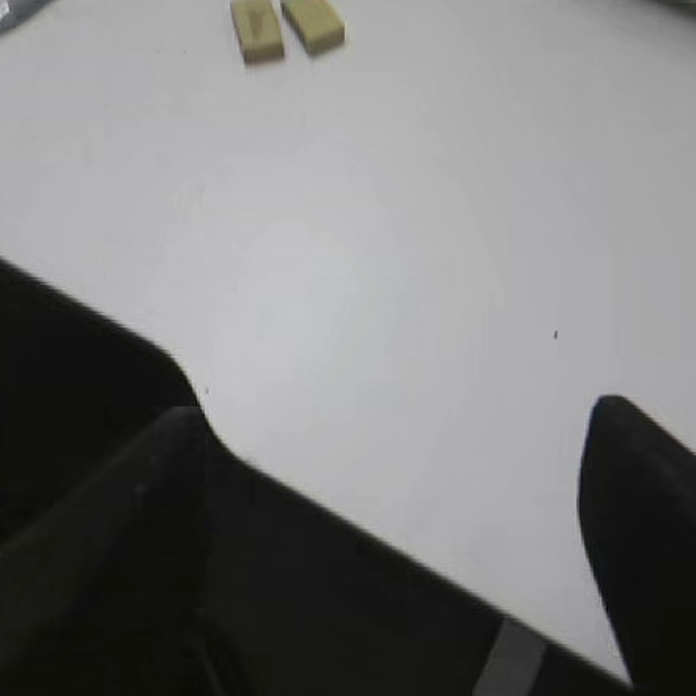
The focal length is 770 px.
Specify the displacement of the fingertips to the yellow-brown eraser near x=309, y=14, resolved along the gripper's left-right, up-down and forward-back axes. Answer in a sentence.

In gripper coordinates, the offset from the fingertips to the yellow-brown eraser near x=309, y=14 is 1.7 inches to the left, 1.6 inches up and 13.1 inches forward.

